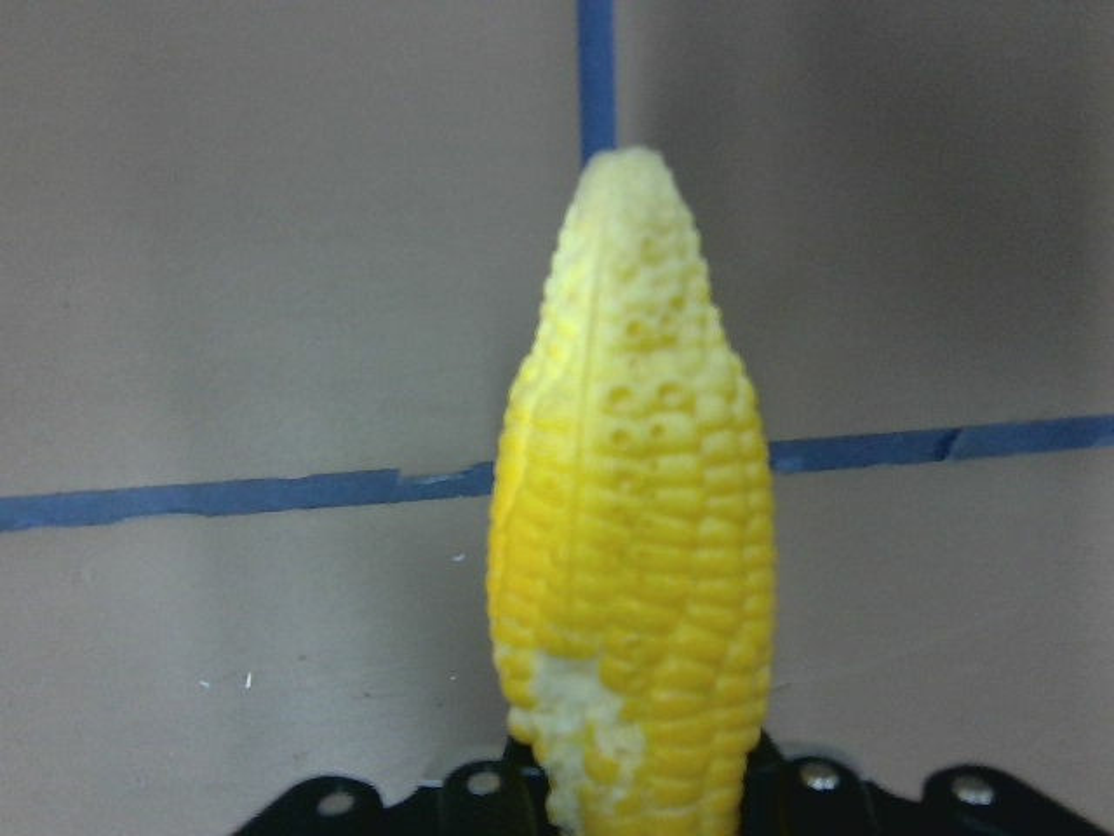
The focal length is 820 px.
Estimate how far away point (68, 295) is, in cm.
20.7
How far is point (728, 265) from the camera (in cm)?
21.6
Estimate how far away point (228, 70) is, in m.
0.198
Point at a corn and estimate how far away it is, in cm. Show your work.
Position in the image: (632, 565)
Edges: (495, 492), (770, 492)
Apparent span = 770 - 495 = 275 px
True span ≈ 4.2 cm
Depth = focal length × true span / apparent span = 820 × 4.2 / 275 = 12.5 cm
